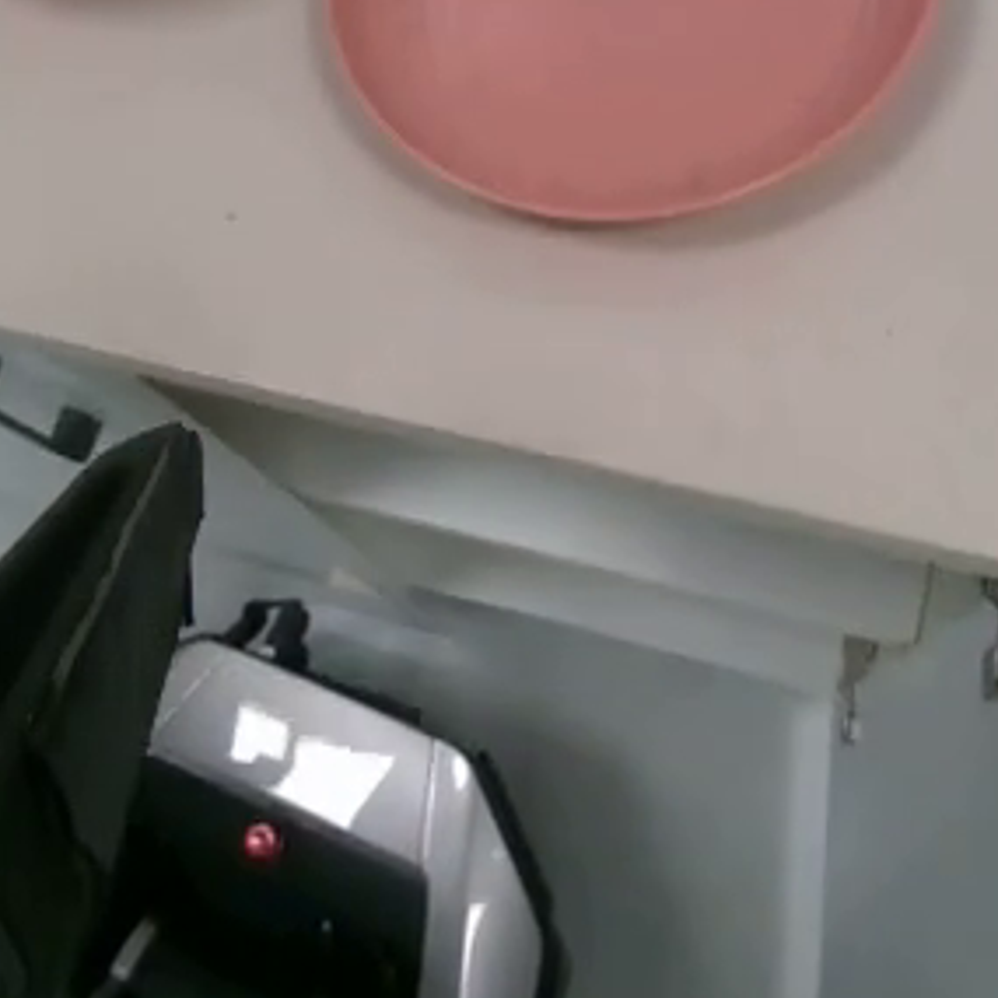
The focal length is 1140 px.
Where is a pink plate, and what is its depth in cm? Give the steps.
Location: (628, 29)
Endpoints: (337, 43), (919, 43)
Size in the image = 919 − 337 = 582 px
Physical size ≈ 16.6 cm
Depth = focal length × physical size / size in the image = 1140 × 16.6 / 582 = 32.5 cm
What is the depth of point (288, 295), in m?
0.327
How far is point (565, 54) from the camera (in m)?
0.346
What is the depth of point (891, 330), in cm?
30.6
